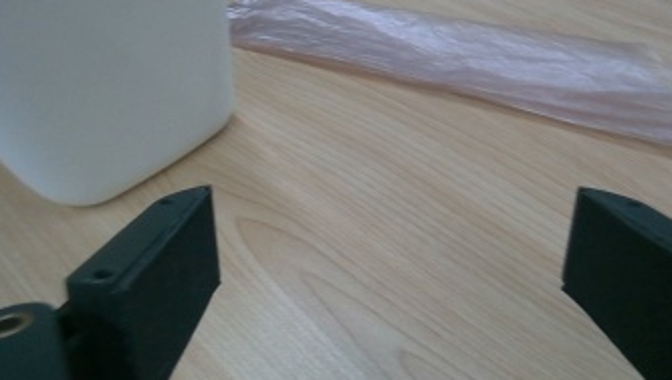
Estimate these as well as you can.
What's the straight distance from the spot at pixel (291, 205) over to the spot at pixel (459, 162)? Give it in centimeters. 9.3cm
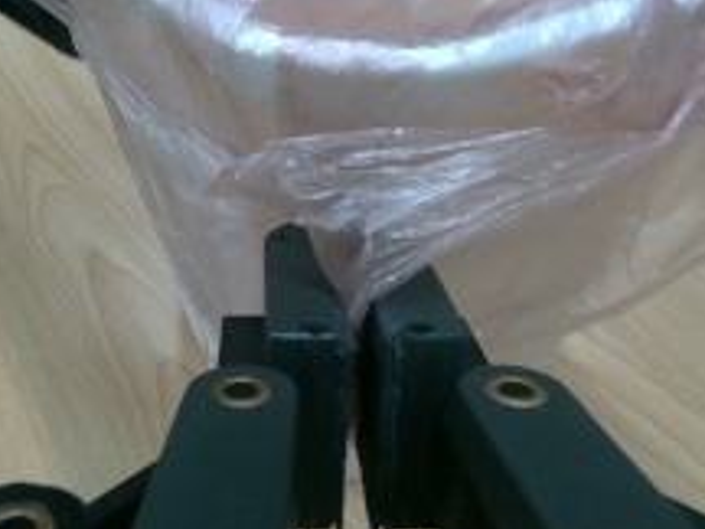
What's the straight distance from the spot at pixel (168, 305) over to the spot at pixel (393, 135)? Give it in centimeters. 17.3cm
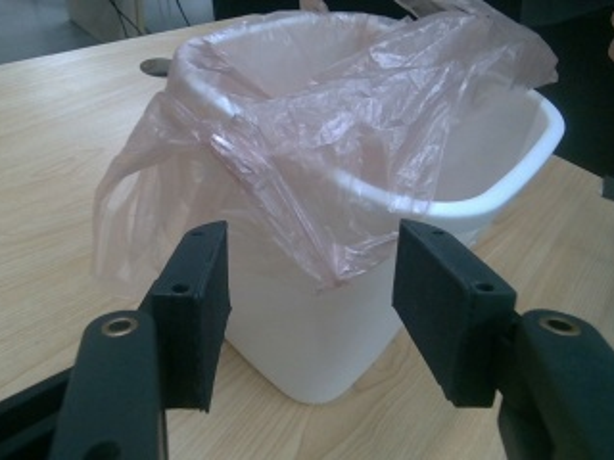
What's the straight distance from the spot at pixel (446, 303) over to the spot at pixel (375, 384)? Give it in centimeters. 18.0cm
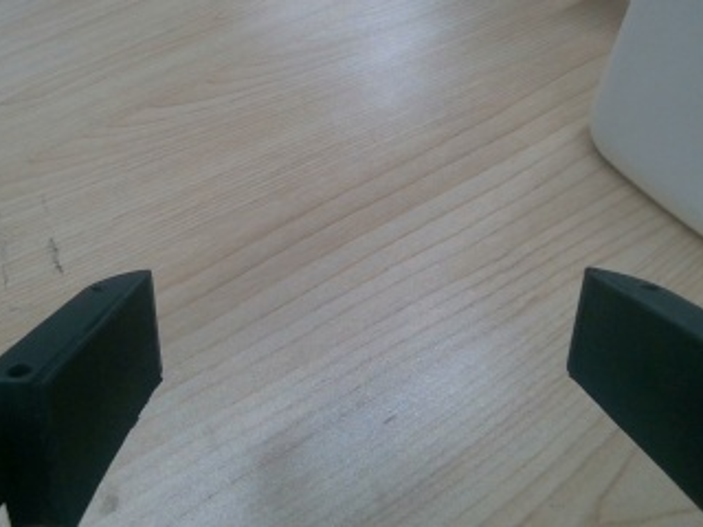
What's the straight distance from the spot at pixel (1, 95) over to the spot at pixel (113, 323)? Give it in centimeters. 24.8cm
